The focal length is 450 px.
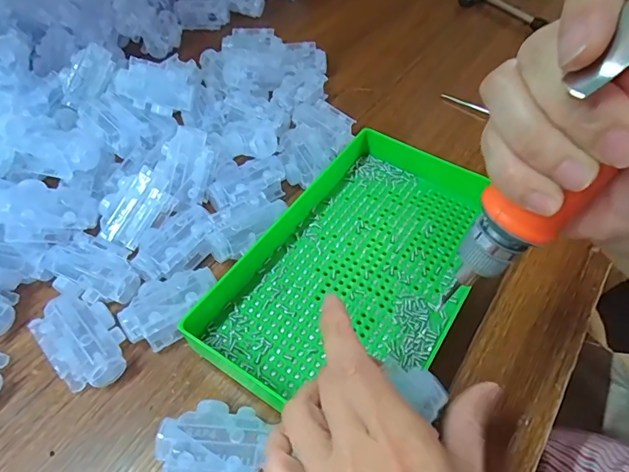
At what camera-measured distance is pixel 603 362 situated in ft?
1.558

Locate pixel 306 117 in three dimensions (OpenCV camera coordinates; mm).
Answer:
(-8, -117, 442)

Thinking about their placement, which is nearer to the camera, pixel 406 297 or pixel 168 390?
pixel 168 390

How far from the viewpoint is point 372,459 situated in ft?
0.623

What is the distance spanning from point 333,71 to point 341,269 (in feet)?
0.951

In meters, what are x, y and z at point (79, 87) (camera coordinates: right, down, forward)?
(-0.235, -0.148, 0.446)

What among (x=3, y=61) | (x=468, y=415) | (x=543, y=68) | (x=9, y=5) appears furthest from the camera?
(x=9, y=5)

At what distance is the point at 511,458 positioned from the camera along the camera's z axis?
0.277 metres

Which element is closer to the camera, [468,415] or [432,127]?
[468,415]

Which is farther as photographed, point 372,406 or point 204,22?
point 204,22

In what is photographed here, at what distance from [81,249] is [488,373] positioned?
12.19 inches

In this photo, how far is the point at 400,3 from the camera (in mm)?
627

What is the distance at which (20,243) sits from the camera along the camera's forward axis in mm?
330

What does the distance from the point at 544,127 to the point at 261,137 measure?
0.274 meters

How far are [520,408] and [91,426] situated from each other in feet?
0.912

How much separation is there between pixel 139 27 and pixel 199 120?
0.176 meters

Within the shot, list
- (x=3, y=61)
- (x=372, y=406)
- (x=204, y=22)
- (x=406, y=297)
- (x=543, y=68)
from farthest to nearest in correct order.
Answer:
(x=204, y=22) > (x=3, y=61) > (x=406, y=297) > (x=372, y=406) > (x=543, y=68)

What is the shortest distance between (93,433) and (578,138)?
1.002 ft

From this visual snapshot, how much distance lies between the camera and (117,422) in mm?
286

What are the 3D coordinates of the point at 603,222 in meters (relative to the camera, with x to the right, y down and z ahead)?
(0.116, -0.005, 0.178)

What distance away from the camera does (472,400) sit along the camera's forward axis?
0.238 m

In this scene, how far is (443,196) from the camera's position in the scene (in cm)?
39.3

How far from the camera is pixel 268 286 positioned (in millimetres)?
336
